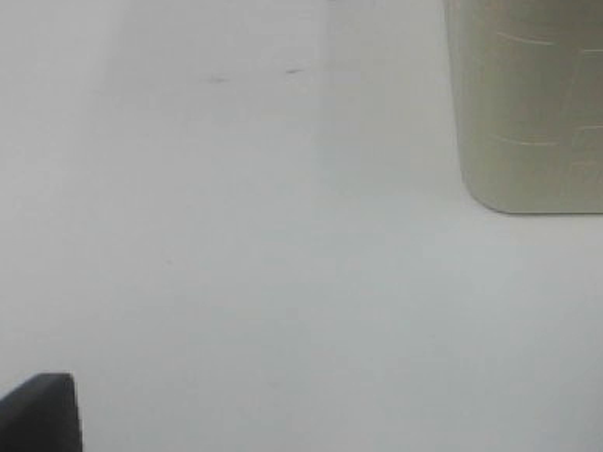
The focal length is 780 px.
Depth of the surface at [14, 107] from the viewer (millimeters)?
540 mm

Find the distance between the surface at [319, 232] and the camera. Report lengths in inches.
17.6 in

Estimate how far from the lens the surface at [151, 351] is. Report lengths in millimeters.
409 mm

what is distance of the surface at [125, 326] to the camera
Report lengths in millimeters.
420 mm

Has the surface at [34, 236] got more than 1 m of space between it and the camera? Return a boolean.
false

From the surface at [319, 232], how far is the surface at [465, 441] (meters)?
0.146 m

